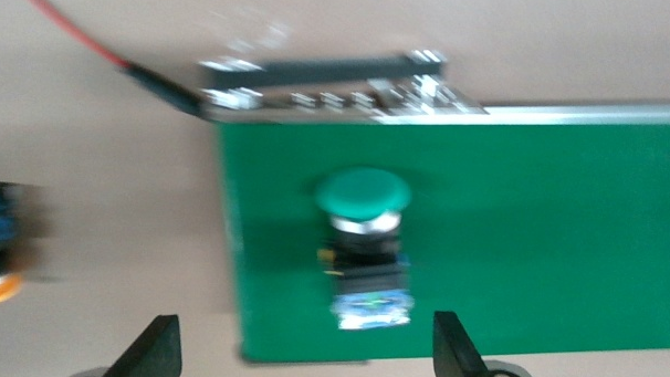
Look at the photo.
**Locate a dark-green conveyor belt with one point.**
(554, 223)

